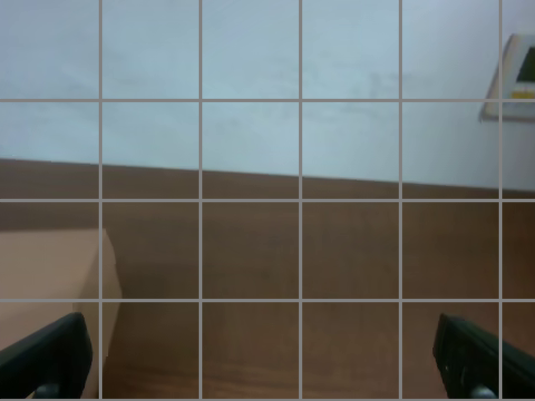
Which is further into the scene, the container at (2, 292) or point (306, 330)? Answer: point (306, 330)
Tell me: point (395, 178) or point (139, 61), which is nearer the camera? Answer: point (139, 61)
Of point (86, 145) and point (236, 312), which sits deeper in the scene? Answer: point (86, 145)
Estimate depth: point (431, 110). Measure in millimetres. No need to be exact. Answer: roughly 603 mm
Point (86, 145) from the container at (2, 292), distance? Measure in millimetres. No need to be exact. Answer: roughly 440 mm
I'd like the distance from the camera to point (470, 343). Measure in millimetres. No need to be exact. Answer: roughly 80 mm
